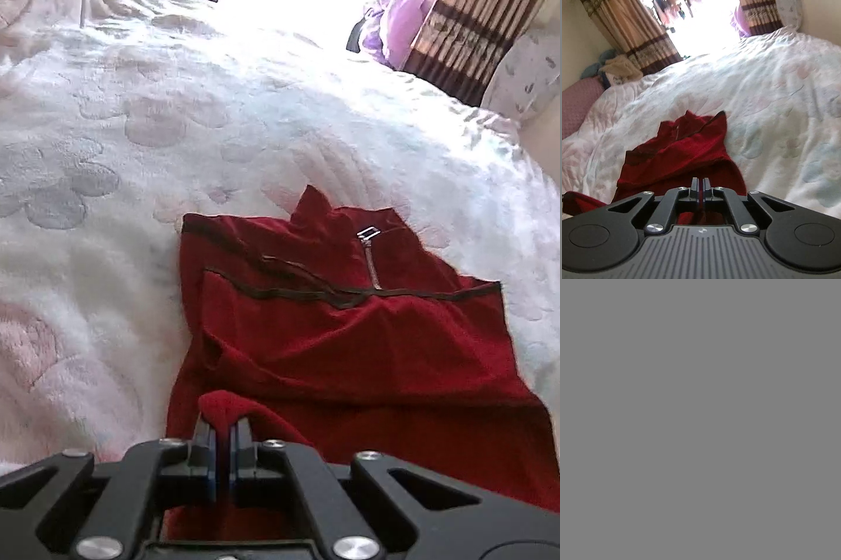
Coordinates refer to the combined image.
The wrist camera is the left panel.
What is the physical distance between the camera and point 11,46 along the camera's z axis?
0.640 metres

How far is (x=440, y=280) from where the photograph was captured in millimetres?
532

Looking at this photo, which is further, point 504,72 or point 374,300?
point 504,72

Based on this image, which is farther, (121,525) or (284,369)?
(284,369)

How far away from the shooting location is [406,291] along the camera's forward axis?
48.8cm

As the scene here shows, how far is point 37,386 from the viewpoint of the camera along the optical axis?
27.2cm

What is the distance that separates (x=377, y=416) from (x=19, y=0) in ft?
3.468

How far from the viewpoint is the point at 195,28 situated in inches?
39.20

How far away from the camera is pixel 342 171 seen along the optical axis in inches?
25.89

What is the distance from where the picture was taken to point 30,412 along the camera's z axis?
25.7cm

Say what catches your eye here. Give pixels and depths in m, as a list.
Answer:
- white flowered blanket (32,183): 0.416 m
- small dark red garment (344,341): 0.388 m

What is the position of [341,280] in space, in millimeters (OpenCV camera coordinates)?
(66, -1, 468)

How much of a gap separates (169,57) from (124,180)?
468mm

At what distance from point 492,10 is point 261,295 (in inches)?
82.51

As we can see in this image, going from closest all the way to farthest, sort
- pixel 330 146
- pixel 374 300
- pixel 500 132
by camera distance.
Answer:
pixel 374 300 < pixel 330 146 < pixel 500 132

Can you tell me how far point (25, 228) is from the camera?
0.371 meters

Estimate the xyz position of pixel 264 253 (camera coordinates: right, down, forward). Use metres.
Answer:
(-0.015, -0.027, 0.449)

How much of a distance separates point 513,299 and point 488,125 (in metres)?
1.121
